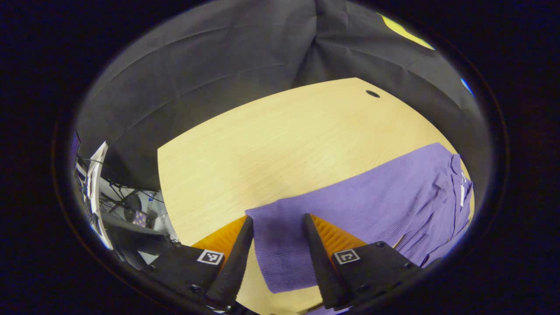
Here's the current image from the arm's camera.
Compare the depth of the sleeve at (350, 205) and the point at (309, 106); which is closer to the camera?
The sleeve at (350, 205).
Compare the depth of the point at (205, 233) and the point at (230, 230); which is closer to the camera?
The point at (230, 230).
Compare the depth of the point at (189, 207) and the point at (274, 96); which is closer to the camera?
The point at (189, 207).
